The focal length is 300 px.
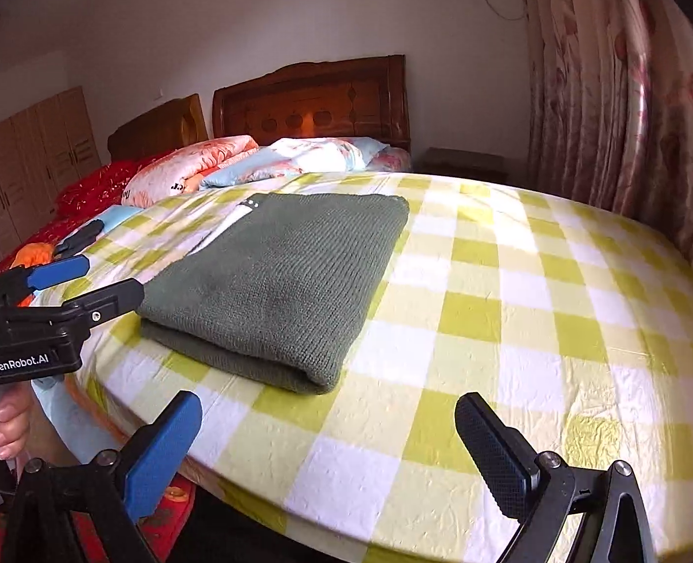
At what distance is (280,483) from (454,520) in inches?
4.32

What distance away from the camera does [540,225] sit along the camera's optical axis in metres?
0.387

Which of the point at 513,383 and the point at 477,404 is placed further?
the point at 513,383

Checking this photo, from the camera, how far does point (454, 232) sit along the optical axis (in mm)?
379

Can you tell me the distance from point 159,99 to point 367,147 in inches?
94.08

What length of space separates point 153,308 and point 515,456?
273 millimetres

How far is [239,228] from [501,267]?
0.293 m

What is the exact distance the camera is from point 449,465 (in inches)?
6.12

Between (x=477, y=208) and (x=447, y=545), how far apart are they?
17.26 inches

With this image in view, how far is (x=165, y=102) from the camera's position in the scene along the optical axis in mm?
2209

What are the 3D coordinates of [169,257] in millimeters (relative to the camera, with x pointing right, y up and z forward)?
(-258, 39, 391)

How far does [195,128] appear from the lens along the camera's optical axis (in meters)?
2.176

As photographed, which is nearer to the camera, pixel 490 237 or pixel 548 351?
pixel 548 351

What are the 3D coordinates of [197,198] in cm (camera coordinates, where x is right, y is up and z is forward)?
(-34.5, 20.0, 63.2)

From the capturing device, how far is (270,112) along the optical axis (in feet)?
6.126

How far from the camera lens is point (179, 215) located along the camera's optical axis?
554mm

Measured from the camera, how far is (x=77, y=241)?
87.9 cm

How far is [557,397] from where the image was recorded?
17.6 centimetres

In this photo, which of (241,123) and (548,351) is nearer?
(548,351)

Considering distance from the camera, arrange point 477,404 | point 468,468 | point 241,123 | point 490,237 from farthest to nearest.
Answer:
1. point 241,123
2. point 490,237
3. point 468,468
4. point 477,404

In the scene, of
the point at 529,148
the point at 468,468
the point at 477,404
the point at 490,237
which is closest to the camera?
the point at 477,404

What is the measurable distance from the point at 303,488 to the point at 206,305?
0.150 meters

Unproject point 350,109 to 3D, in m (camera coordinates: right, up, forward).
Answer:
(0.040, 1.079, 1.678)
